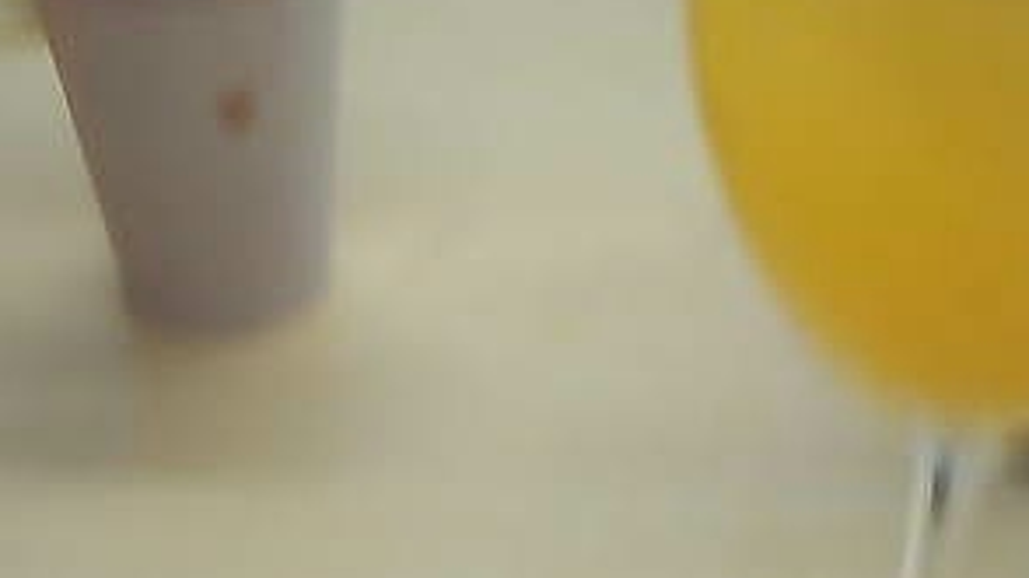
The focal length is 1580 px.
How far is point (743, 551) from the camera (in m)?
0.32
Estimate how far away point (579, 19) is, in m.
0.55
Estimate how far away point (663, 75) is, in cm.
50.9
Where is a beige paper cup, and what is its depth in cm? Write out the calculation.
Position in the image: (197, 50)
Opposite edges: (68, 98), (334, 98)
Size in the image = 334 - 68 = 266 px
Real size ≈ 6.0 cm
Depth = focal length · real size / size in the image = 1580 · 6.0 / 266 = 35.6 cm
